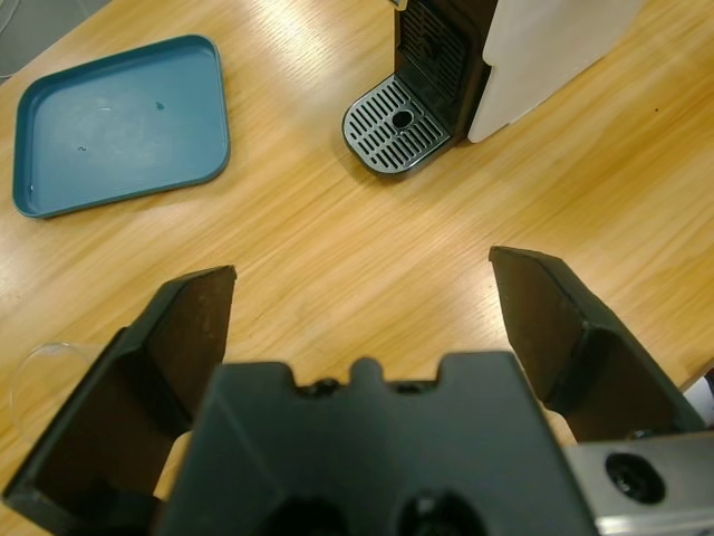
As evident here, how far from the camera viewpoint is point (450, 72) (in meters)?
0.240

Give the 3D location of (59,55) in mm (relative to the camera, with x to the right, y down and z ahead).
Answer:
(-359, -276, 372)

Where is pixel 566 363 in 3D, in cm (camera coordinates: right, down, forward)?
(4.8, 1.8, 7.9)

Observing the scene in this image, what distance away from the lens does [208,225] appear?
1.062 feet

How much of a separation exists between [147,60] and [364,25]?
0.239m

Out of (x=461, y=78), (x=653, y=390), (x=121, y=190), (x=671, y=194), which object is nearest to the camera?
(x=653, y=390)

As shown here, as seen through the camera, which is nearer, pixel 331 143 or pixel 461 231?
pixel 461 231

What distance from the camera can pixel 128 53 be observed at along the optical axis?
34.8 centimetres

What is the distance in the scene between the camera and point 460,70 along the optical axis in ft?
0.755

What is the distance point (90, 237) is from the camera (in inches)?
13.04

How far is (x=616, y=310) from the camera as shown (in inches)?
11.17

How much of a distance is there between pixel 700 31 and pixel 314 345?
50.8 centimetres

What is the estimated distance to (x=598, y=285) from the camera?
0.288 m

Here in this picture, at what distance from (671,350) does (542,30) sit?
0.269 metres

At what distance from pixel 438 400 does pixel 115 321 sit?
36.3cm

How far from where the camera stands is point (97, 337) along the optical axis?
31.4 centimetres

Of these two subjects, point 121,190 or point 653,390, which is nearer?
point 653,390

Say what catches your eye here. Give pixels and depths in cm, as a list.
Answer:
- teal rounded plastic tray [124, 124]: 34.7 cm
- white box-shaped coffee machine [547, 57]: 24.4 cm
- round perforated metal drip grate [393, 124]: 30.0 cm
